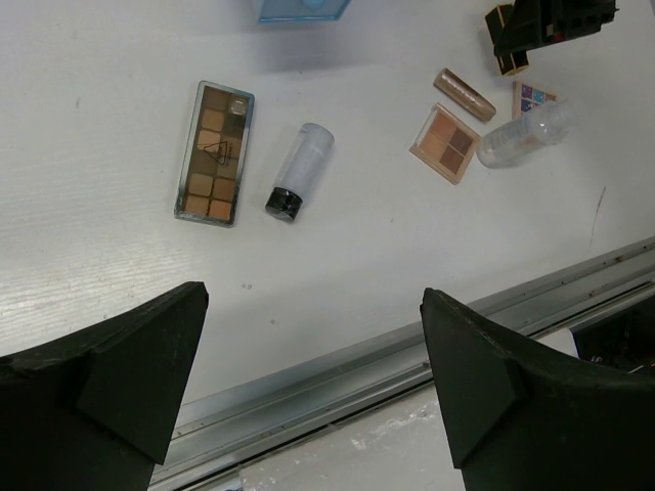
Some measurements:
Input: Width of the long brown eyeshadow palette at x=210, y=181 please. I need it in centimetres. Number only.
Output: 5.1
Input: the depth at the black cap in centimetres? Number only.
Output: 35.6
Input: How wide does the black cap measure in centimetres? Number only.
Output: 2.8
Input: distance from camera to the long brown eyeshadow palette at x=210, y=181 in centimetres? Number only.
Output: 36.1
Input: What is the true 3D distance from the black cap at x=285, y=204 to the long brown eyeshadow palette at x=210, y=181 in centimetres? Number only.
Output: 7.1
